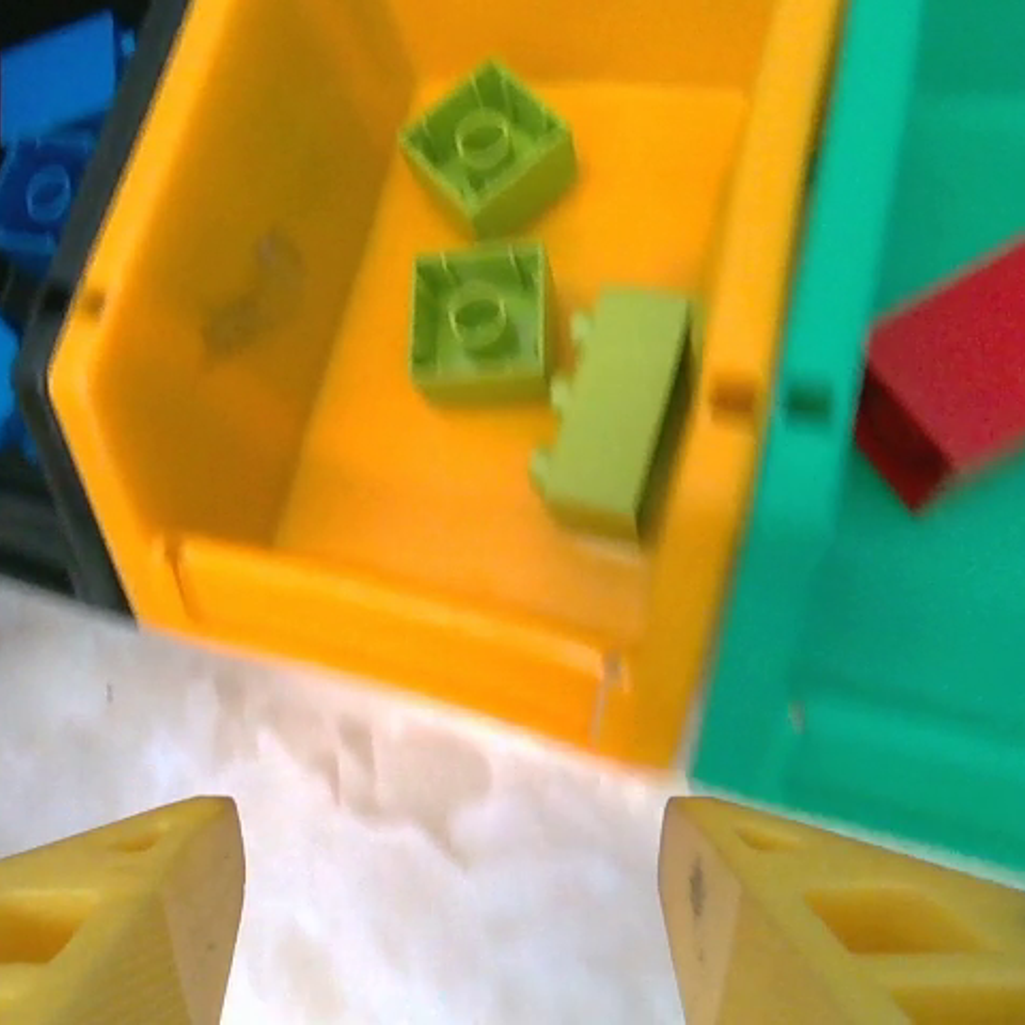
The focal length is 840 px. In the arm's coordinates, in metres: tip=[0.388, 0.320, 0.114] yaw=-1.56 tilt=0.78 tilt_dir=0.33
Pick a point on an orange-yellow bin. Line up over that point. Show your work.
Orange-yellow bin: pixel (297, 511)
Where the gripper would land: (581, 801)
Offset right in the picture: about -0.068 m
Offset up in the picture: about 0.071 m
Picture right, in the arm's axes = (cos(yaw), sin(yaw)) = (cos(-1.56), sin(-1.56)) = (0.011, -1.000)
Picture up, in the arm's axes = (-sin(yaw), cos(yaw)) = (1.000, 0.011)
Move = offset right * picture right + offset up * picture up = -0.068 * (0.011, -1.000) + 0.071 * (1.000, 0.011) = (0.070, 0.069) m
Target = tip + move = (0.388, 0.320) + (0.070, 0.069) = (0.458, 0.389) m
Length of the move = sqrt(0.070^2 + 0.069^2) = 0.098 m
Already lined up (within 0.02 m)? 0.098 >= 0.02, so no
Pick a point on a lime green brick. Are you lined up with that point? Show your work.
Lime green brick: pixel (485, 150)
Where the gripper would land: (581, 801)
Offset right in the picture: about -0.013 m
Offset up in the picture: about 0.156 m
Picture right, in the arm's axes = (cos(yaw), sin(yaw)) = (cos(-1.56), sin(-1.56)) = (0.011, -1.000)
Picture up, in the arm's axes = (-sin(yaw), cos(yaw)) = (1.000, 0.011)
Move = offset right * picture right + offset up * picture up = -0.013 * (0.011, -1.000) + 0.156 * (1.000, 0.011) = (0.156, 0.015) m
Target = tip + move = (0.388, 0.320) + (0.156, 0.015) = (0.544, 0.335) m
Length of the move = sqrt(0.156^2 + 0.015^2) = 0.157 m
Lined up (within 0.02 m)? 0.157 >= 0.02, so no
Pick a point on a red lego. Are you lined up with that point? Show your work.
Red lego: pixel (1008, 351)
Where the gripper would land: (581, 801)
Offset right in the picture: about 0.086 m
Offset up in the picture: about 0.078 m
Picture right, in the arm's axes = (cos(yaw), sin(yaw)) = (cos(-1.56), sin(-1.56)) = (0.011, -1.000)
Picture up, in the arm's axes = (-sin(yaw), cos(yaw)) = (1.000, 0.011)
Move = offset right * picture right + offset up * picture up = 0.086 * (0.011, -1.000) + 0.078 * (1.000, 0.011) = (0.079, -0.085) m
Target = tip + move = (0.388, 0.320) + (0.079, -0.085) = (0.467, 0.235) m
Length of the move = sqrt(0.079^2 + (-0.085)^2) = 0.116 m
Lined up (within 0.02 m)? 0.116 >= 0.02, so no
